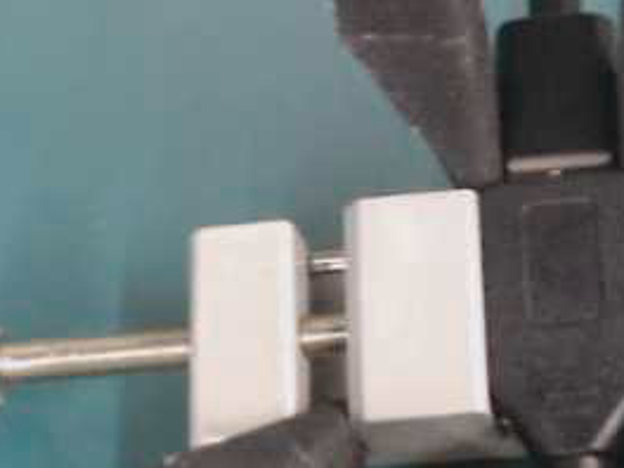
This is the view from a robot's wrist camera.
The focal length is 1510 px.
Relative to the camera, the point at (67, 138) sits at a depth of 0.203m.
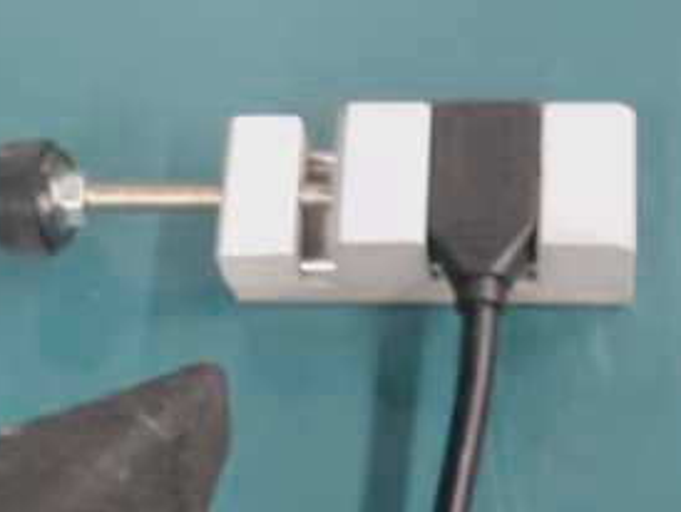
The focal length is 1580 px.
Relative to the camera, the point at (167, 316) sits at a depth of 0.262m.
